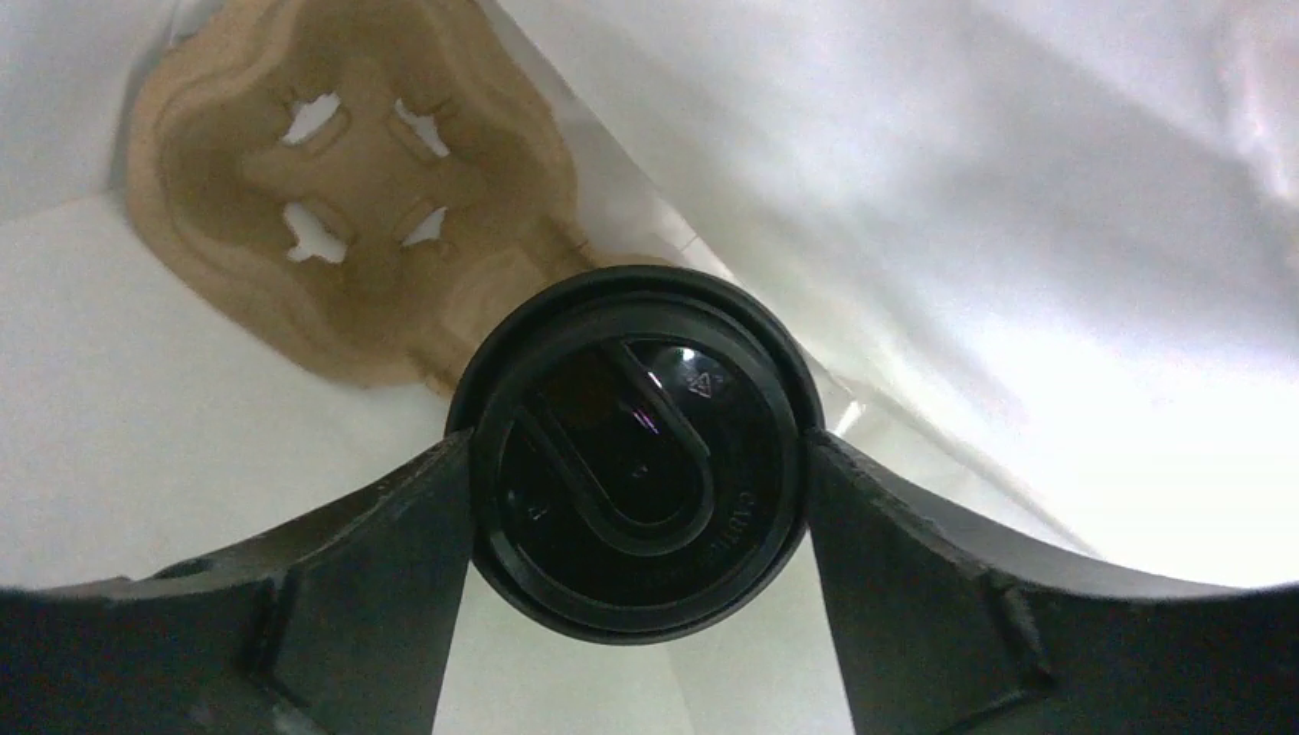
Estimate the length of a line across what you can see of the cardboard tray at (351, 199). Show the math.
Real span ≈ 13.0 cm
Edge pixels: (210, 304), (529, 75)
Span in the image = √((529 − 210)² + (304 − 75)²) = 393 px
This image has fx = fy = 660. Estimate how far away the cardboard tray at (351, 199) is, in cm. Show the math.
Distance from the camera = focal length × real span ÷ span in the image = 660 × 13.0 ÷ 393 = 21.8 cm
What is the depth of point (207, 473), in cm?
22.8
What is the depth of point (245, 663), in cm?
6.2
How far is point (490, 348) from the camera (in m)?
0.14
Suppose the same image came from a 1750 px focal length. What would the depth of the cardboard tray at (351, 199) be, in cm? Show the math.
Distance from the camera = focal length × real span ÷ span in the image = 1750 × 13.0 ÷ 393 = 57.9 cm
